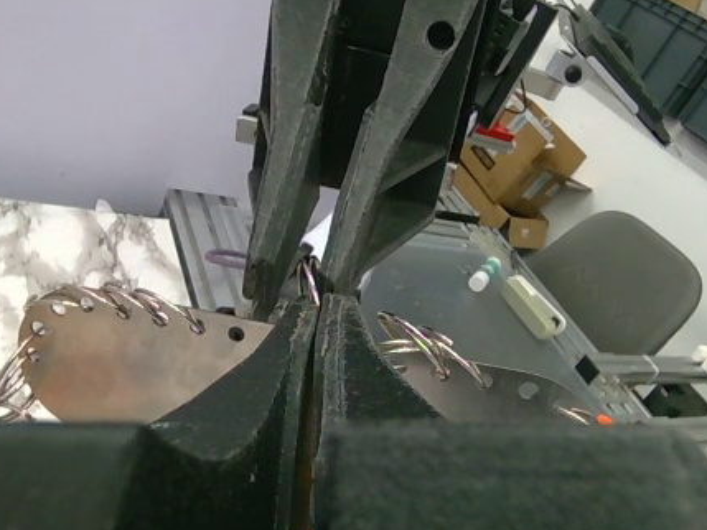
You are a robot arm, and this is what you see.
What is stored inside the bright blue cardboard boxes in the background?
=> The cardboard boxes are brown, not blue.
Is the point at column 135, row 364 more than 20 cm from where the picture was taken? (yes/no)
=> no
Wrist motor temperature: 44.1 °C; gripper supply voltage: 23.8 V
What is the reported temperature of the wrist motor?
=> 44.1 °C
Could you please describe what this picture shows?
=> Dark gripper fingers meet near flat plates with metal rings threaded through their edge holes, with a work surface, a grey chair and cardboard boxes in the background.
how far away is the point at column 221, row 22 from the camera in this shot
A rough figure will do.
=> approximately 67 cm
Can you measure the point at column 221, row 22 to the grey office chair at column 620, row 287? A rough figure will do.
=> approximately 122 cm
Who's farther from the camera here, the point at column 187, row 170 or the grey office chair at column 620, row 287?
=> the grey office chair at column 620, row 287
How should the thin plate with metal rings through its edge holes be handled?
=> Grip it gently, without snagging the rings.
